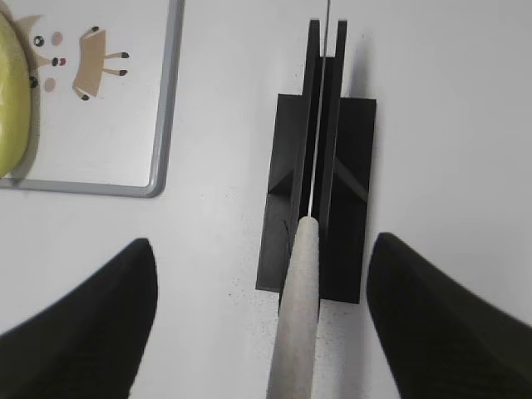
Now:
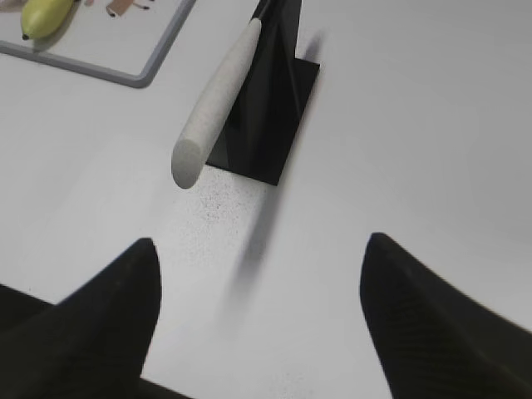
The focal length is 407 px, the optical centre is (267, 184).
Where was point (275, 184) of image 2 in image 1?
[356, 302]
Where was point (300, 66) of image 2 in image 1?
[347, 116]
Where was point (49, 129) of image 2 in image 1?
[70, 282]
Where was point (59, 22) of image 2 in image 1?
[25, 132]
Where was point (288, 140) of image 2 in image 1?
[356, 237]
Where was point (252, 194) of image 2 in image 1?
[330, 321]
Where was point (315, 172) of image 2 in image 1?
hidden
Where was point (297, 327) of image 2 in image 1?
out of view
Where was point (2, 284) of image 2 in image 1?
out of view
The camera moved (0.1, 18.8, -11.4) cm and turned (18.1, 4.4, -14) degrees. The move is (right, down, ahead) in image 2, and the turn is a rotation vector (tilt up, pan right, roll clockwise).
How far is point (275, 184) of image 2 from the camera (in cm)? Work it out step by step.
Same point in image 1: (356, 302)
Lens distortion: small
Corrected for the turn = (356, 302) rotated by (-18.1, -4.4, 14) degrees = (283, 476)
Parallax in y = 476 - 184 = 292 px
Pixels from centre = 476 - 184 = 292 px
Depth = (focal length * move down - pixels from centre * move ahead) / parallax = (407 * 18.8 - 292 * (-11.4)) / 292 = (7651.6 - (-3328.8)) / 292 = 10980.4 / 292 = 37.6 cm
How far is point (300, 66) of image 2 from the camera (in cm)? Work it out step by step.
Same point in image 1: (347, 116)
Lens distortion: small
Corrected for the turn = (347, 116) rotated by (-18.1, -4.4, 14) degrees = (313, 262)
Parallax in y = 262 - 66 = 196 px
Pixels from centre = 262 - 184 = 78 px
Depth = (focal length * move down - pixels from centre * move ahead) / parallax = (407 * 18.8 - 78 * (-11.4)) / 196 = (7651.6 - (-889.2)) / 196 = 8540.8 / 196 = 43.6 cm
